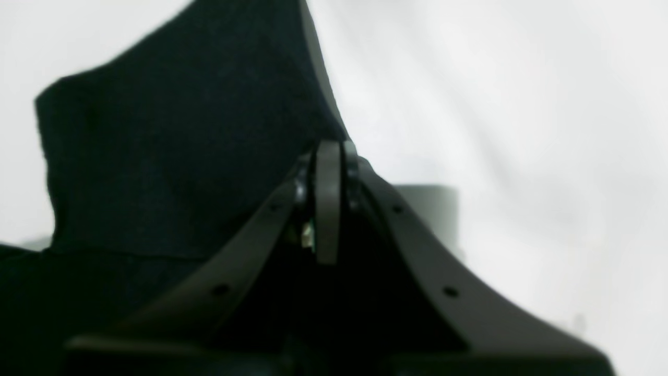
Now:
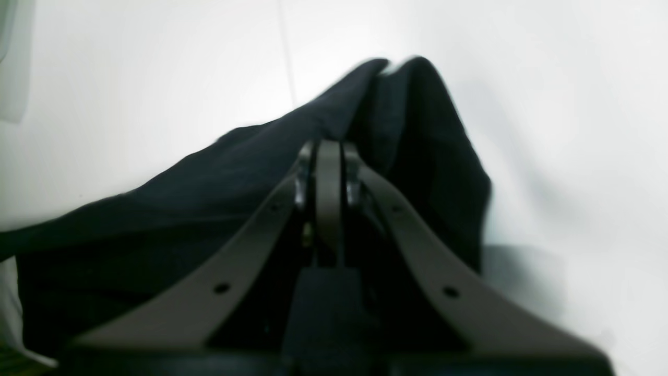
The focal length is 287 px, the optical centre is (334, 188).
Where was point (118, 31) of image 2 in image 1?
out of view
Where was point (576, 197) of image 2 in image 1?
out of view
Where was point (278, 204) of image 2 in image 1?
on the gripper
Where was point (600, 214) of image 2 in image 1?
out of view
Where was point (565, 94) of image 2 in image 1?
out of view
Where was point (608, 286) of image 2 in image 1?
out of view
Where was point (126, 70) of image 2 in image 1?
out of view
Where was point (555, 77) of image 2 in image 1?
out of view
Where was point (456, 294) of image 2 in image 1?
on the gripper
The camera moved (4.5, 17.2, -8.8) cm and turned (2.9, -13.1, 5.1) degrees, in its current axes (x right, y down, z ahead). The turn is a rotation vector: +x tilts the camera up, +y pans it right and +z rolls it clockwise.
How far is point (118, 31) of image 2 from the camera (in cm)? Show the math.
Match in image 1: out of view, so can't triangulate
Estimated depth ≈ 31.3 cm
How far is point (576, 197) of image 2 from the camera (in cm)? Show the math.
Match in image 1: out of view, so can't triangulate
Estimated depth ≈ 17.6 cm
